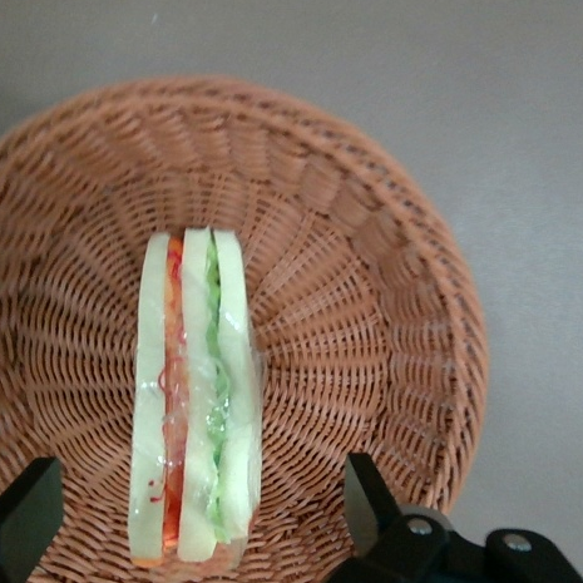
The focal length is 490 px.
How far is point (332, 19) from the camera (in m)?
0.260
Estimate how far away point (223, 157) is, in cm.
24.8
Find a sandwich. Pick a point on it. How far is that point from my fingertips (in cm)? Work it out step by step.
Where the fingertips would meet: pixel (233, 456), depth ~ 16.3 cm
Sandwich: pixel (197, 401), depth ~ 20.0 cm
Forward = object depth - fingertip depth = 20.0 - 16.3 = 3.7 cm
Right of the fingertips ~ -1.7 cm
Down from the fingertips ~ -1.1 cm
Straight-line distance = sqrt(forward**2 + right**2 + down**2) = sqrt(3.7**2 + (-1.7)**2 + (-1.1)**2) = 4.2 cm
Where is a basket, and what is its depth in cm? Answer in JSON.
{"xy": [15, 307], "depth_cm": 27.9}
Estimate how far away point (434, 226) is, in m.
0.219
